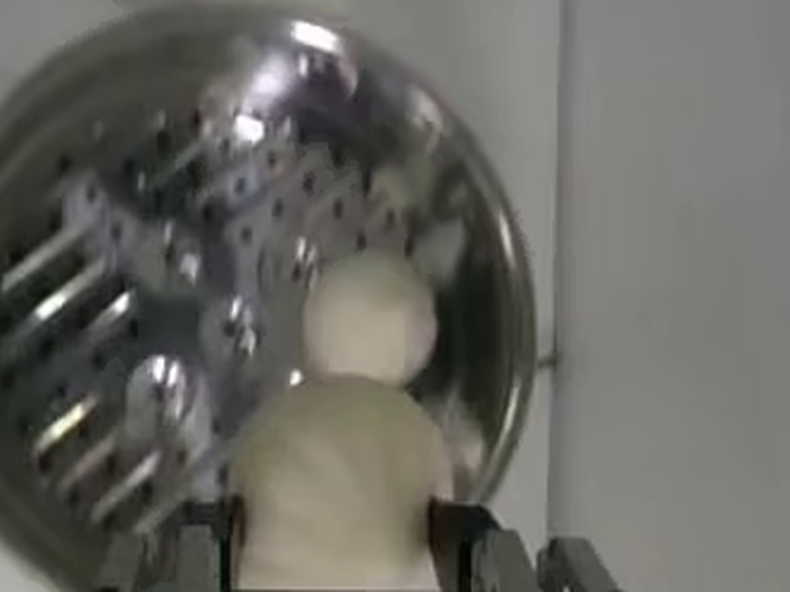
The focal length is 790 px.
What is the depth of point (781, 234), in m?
0.476
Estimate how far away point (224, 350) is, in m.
0.430
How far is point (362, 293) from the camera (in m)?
0.416
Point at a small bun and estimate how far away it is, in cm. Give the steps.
Location: (374, 312)
Endpoints: (305, 302), (436, 327)
Span in pixels = sqrt((436 - 305)^2 + (327 - 302)^2) = 133 px
Real span ≈ 7.1 cm
Depth = focal length * real span / span in pixels = 790 * 7.1 / 133 = 42.2 cm
